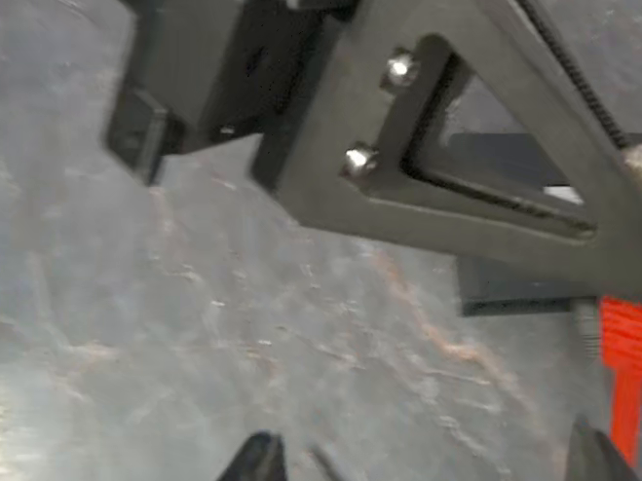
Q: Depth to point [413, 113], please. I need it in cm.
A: It's about 14.0 centimetres away.
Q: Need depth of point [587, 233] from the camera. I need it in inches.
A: That's 5.2 inches.
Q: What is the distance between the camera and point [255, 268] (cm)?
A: It's about 40.9 centimetres away.
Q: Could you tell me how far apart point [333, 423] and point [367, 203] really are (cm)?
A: I get 25.6 centimetres.
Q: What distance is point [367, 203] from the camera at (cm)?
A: Somewhere near 14.4 centimetres.
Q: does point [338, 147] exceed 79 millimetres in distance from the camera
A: Yep.
